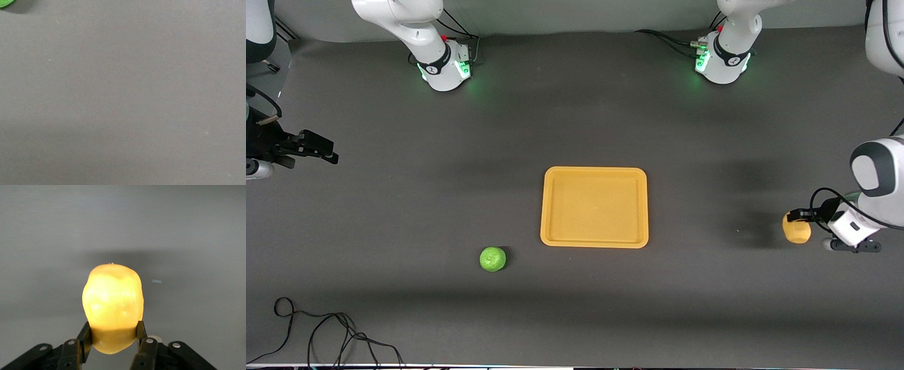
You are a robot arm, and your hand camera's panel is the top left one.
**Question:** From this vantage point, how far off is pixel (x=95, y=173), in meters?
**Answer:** 0.610 meters, roughly.

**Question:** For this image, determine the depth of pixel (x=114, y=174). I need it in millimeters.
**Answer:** About 607 millimeters from the camera.

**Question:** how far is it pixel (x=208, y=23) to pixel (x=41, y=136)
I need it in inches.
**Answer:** I'd say 13.4 inches.

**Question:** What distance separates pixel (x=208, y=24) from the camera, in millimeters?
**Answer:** The camera is 550 millimeters from pixel (x=208, y=24).

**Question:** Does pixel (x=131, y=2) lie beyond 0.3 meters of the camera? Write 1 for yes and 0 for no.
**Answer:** 1

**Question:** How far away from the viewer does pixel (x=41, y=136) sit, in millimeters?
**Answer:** Estimated at 609 millimeters.

